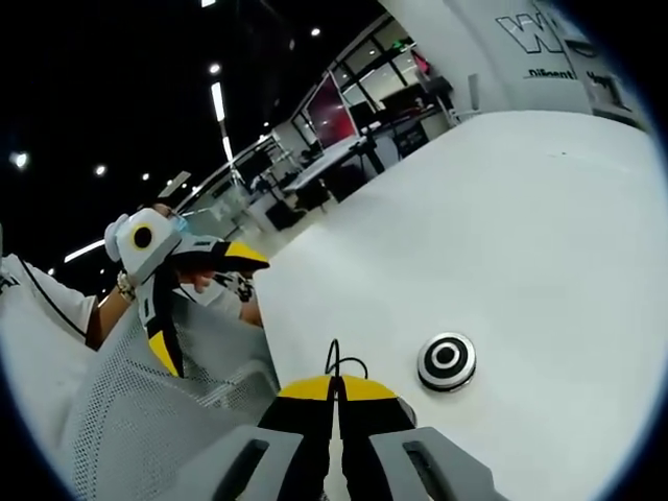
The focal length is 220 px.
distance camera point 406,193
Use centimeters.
40.4 cm

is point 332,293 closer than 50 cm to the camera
yes

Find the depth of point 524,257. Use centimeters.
15.6 cm

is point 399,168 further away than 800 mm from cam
no

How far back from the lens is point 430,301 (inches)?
7.6 in

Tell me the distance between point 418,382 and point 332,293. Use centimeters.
16.7 cm

